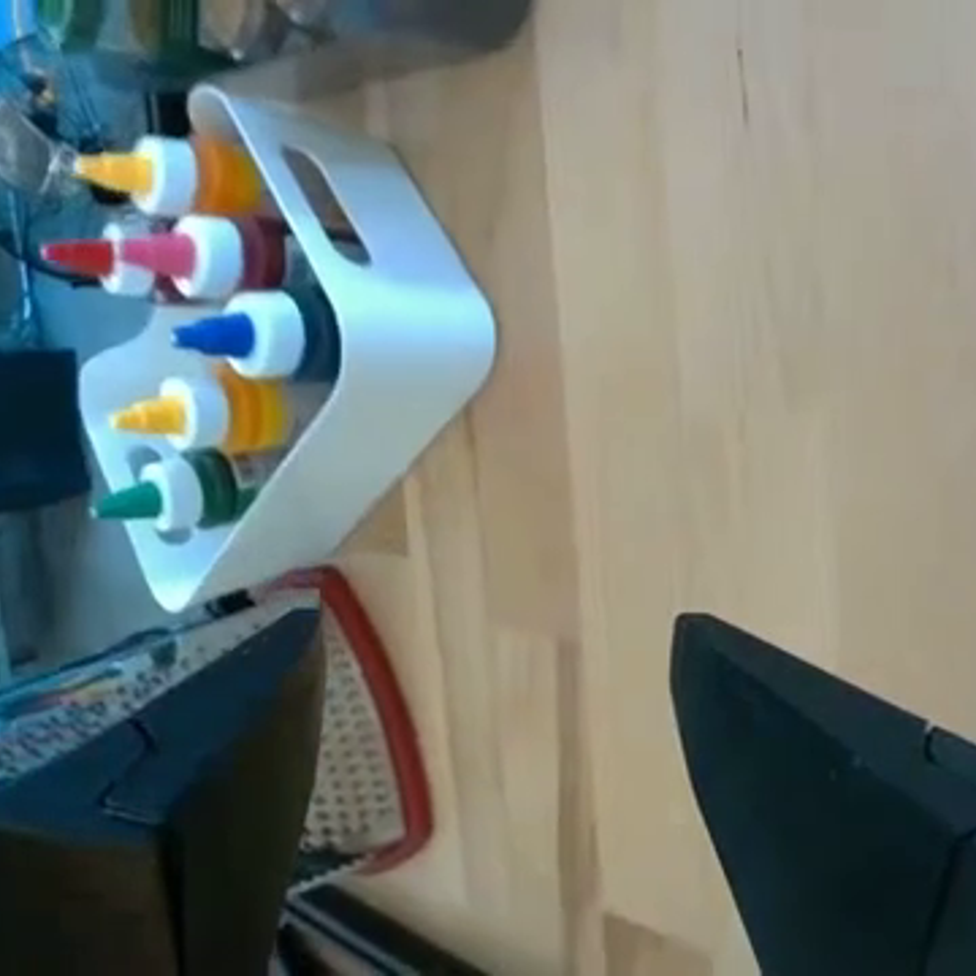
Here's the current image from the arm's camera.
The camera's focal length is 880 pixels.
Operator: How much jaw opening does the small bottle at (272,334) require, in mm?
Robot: 28
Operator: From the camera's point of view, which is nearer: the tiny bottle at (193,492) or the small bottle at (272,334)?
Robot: small bottle
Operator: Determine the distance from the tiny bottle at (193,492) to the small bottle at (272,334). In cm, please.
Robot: 9.3
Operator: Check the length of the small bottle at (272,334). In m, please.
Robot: 0.052
